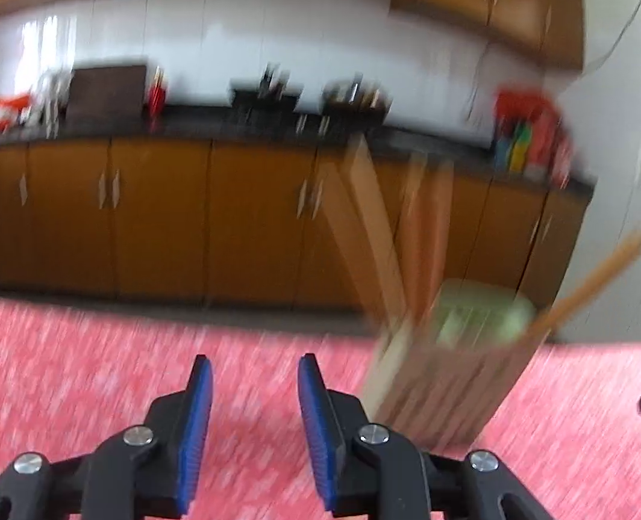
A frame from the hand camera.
Input: Which of the point at (33, 238) and the point at (94, 478) is at the greater distance from the camera?
Output: The point at (33, 238)
Input: Need the camera-distance difference: the point at (273, 96) minus the point at (143, 414). (in feet)
Output: 3.4 feet
Input: What is the depth value of the point at (44, 40) (feet)?
Output: 4.2 feet
Input: Estimate the camera's range to the point at (174, 269). (in feet)
Output: 4.6 feet
